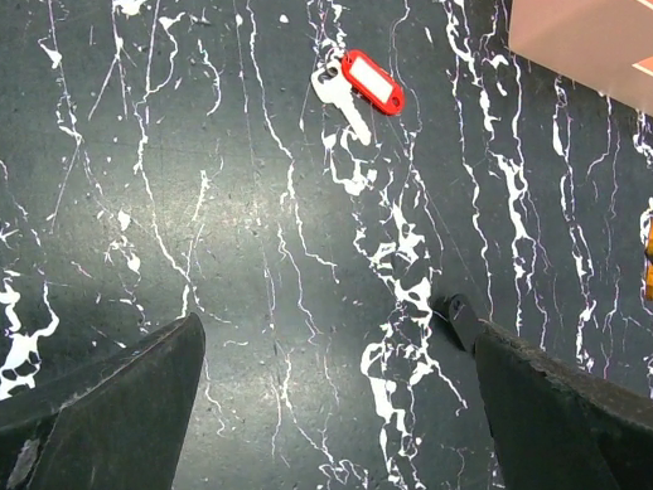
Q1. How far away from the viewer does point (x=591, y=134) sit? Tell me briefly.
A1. I'd estimate 0.397 m.

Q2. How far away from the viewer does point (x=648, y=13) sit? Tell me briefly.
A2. I'd estimate 0.299 m.

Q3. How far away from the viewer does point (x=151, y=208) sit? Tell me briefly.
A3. I'd estimate 0.256 m.

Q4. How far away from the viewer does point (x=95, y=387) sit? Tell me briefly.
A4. I'd estimate 0.091 m.

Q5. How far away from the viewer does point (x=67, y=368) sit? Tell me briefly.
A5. I'd estimate 0.236 m.

